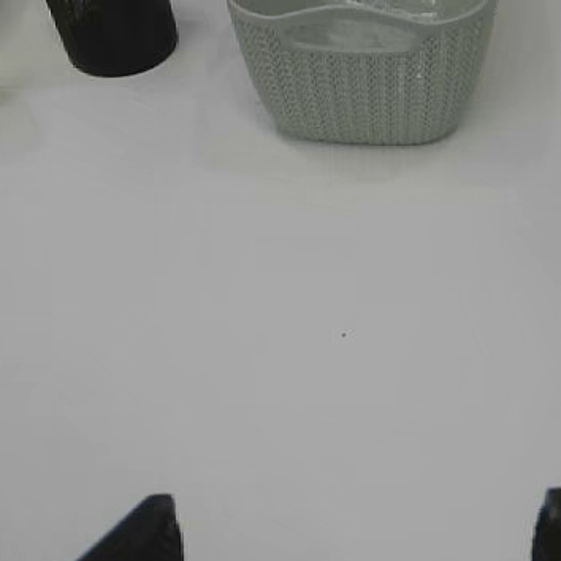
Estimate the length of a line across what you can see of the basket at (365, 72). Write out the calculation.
Actual span ≈ 13.3 cm
Opposite edges: (249, 72), (479, 72)
Apparent span = 479 − 249 = 230 px
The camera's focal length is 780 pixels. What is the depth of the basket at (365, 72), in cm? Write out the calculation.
Distance = focal length × actual span ÷ apparent span = 780 × 13.3 ÷ 230 = 45.1 cm
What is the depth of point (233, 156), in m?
0.49
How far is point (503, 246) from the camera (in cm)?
43.4
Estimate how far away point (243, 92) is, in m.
0.52
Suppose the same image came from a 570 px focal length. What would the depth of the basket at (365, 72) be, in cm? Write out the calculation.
Distance = focal length × actual span ÷ apparent span = 570 × 13.3 ÷ 230 = 33.0 cm
